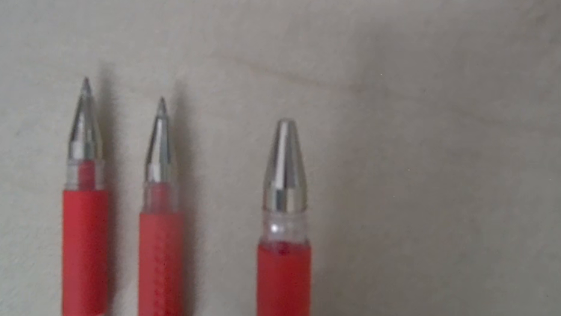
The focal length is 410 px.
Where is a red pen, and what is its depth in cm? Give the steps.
Location: (86, 195)
Edges: (62, 300), (107, 300)
Span in the image = 107 − 62 = 45 px
Actual span ≈ 1.0 cm
Distance from the camera = focal length × actual span / span in the image = 410 × 1.0 / 45 = 9.1 cm
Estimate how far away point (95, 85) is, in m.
0.109
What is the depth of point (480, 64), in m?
0.096
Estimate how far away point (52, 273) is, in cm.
10.9
